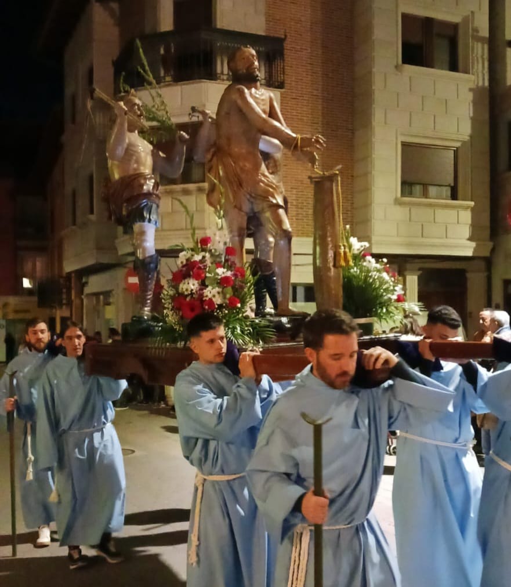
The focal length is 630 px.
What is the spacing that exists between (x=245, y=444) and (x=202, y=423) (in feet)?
1.19

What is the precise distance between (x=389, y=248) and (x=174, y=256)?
176 inches

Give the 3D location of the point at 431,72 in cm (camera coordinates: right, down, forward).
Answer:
(379, -475, 1347)

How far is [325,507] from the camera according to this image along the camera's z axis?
195cm

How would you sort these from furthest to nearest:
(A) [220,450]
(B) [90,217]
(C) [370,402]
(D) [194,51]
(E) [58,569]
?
(B) [90,217] > (D) [194,51] > (E) [58,569] > (A) [220,450] > (C) [370,402]

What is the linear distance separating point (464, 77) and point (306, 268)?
18.2ft

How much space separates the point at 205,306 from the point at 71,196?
586 inches

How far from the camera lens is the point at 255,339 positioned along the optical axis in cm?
413

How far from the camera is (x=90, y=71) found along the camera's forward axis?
15477 mm

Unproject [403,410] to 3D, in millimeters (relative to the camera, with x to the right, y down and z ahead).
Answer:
(585, 462, 2480)

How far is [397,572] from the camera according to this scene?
2463 mm

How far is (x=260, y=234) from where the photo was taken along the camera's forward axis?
495cm

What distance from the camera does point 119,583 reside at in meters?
4.46

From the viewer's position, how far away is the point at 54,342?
5.11 metres

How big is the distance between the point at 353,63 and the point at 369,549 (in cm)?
1294

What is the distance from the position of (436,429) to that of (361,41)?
1165 cm

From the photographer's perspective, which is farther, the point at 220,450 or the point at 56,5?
the point at 56,5

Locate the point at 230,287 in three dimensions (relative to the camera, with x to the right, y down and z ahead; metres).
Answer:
(-0.16, -0.04, 4.11)

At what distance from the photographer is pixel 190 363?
375 centimetres

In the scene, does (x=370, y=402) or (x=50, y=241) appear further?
(x=50, y=241)

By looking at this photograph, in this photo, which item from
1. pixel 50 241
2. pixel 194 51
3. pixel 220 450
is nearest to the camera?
pixel 220 450

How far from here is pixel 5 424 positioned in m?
5.63

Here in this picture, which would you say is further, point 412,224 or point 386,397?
point 412,224
